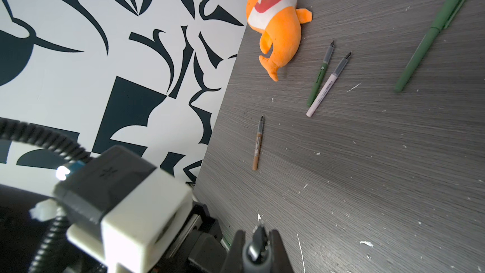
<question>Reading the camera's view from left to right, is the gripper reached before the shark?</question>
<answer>Yes.</answer>
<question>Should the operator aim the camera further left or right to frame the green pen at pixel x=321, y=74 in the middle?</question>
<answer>Right.</answer>
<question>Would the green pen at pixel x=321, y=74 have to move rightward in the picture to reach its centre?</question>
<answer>No.</answer>
